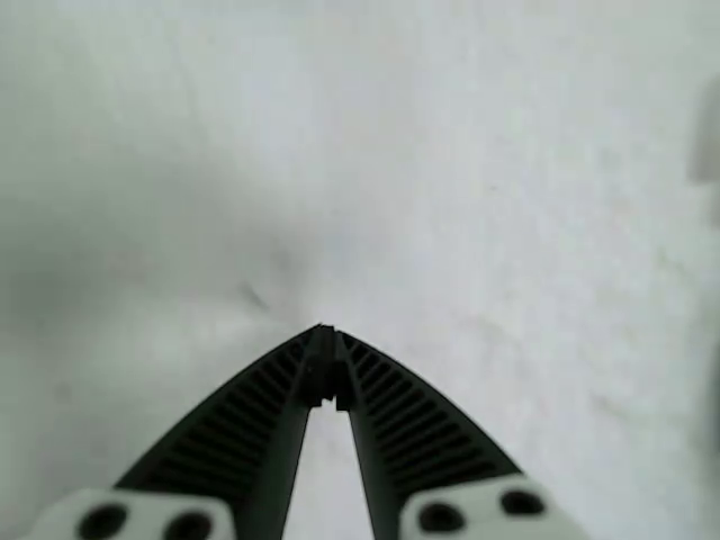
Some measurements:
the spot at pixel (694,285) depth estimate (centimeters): 13.3
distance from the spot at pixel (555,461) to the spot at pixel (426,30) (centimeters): 12.9
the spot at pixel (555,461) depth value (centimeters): 15.8
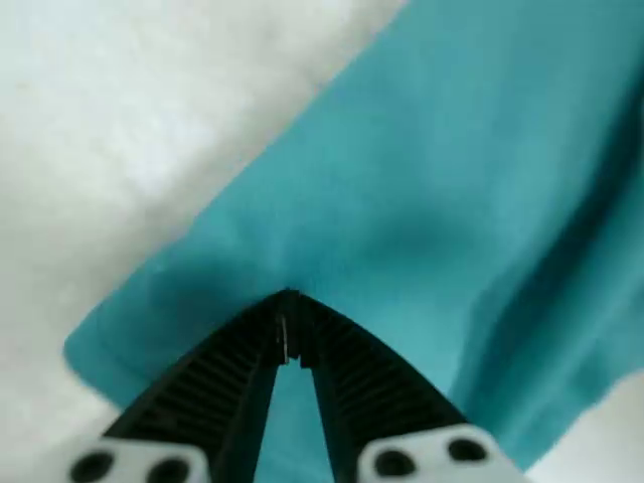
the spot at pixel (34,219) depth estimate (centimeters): 12.0
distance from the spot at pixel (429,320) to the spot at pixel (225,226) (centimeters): 7.0
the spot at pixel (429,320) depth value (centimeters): 14.4
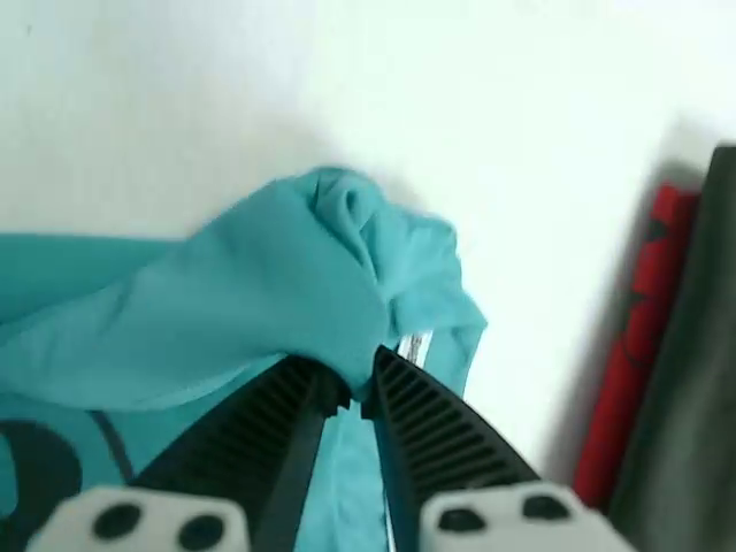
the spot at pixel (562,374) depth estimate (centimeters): 17.8
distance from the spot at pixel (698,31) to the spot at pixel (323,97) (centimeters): 12.6
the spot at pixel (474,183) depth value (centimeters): 17.2
